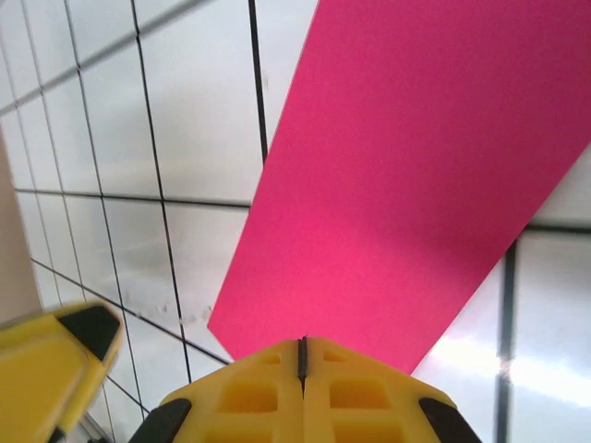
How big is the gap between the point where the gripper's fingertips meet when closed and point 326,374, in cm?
2.3

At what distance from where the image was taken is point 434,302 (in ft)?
0.411

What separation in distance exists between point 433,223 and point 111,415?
0.455 m

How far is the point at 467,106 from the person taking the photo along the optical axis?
105mm

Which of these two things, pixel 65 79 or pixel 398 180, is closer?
pixel 398 180

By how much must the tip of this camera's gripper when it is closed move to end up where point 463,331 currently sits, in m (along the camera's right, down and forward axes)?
(0.054, 0.001, 0.029)

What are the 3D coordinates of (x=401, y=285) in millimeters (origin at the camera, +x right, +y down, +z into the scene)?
(39, 22, 133)

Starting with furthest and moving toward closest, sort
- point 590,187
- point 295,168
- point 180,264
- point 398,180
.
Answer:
1. point 180,264
2. point 295,168
3. point 398,180
4. point 590,187

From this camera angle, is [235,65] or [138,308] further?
[138,308]

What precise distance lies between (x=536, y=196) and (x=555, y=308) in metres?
0.033

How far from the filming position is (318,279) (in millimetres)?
159

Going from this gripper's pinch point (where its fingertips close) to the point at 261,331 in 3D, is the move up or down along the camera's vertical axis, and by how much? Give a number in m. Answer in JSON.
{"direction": "down", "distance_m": 0.022}

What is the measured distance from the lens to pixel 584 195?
0.093 m

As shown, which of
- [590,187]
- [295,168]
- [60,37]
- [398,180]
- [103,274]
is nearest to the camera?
[590,187]

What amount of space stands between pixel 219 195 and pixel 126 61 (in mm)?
118

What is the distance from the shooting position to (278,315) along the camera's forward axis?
181mm

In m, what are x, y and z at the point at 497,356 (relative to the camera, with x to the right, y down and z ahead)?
(0.065, 0.042, 0.116)

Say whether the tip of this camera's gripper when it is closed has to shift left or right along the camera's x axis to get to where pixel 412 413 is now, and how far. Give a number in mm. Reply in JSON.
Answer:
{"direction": "right", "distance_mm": 17}

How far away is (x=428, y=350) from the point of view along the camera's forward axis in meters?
0.129

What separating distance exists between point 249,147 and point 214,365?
0.147m

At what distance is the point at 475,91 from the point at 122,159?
0.238 meters

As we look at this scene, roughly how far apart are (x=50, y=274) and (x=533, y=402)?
0.530 m

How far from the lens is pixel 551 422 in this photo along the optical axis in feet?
0.358

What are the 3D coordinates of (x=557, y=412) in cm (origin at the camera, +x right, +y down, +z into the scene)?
(7.8, 5.5, 10.7)

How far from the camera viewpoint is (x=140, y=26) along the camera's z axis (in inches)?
8.36

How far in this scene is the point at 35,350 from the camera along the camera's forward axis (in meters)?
0.119
